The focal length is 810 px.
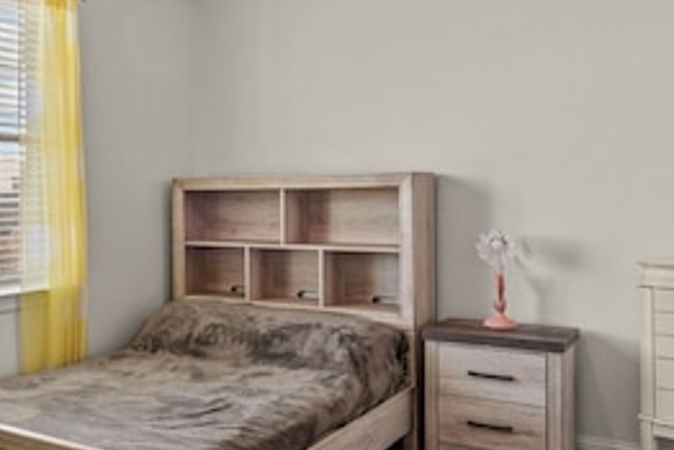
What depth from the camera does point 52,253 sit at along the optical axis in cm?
369

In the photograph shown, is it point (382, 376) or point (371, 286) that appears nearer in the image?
point (382, 376)

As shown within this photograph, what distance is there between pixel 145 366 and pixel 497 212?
1858mm

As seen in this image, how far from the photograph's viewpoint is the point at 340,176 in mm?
4201

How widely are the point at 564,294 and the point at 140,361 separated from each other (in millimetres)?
2018

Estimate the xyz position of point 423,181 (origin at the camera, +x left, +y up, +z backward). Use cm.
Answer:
(-40, 22, -411)

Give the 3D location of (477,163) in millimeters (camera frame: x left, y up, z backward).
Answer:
(-665, 309, -4162)

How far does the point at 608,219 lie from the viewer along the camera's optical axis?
392 centimetres

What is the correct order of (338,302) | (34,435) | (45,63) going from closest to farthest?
(34,435) → (45,63) → (338,302)

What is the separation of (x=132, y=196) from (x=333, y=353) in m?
1.48

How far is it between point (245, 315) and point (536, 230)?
1455 millimetres

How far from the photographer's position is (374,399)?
142 inches

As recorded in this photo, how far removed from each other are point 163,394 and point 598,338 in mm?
2027

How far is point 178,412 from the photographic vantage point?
2902 mm

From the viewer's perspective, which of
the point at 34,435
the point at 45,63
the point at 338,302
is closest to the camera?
the point at 34,435

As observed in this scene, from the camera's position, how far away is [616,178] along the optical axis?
12.8 feet

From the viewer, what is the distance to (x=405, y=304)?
4018mm

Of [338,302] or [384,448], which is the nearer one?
[384,448]

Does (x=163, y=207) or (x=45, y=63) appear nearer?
(x=45, y=63)

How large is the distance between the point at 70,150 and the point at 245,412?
162cm

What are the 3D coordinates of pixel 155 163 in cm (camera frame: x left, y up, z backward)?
(105, 36, -453)

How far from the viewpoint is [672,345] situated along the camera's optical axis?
3595 mm

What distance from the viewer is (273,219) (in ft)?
14.9
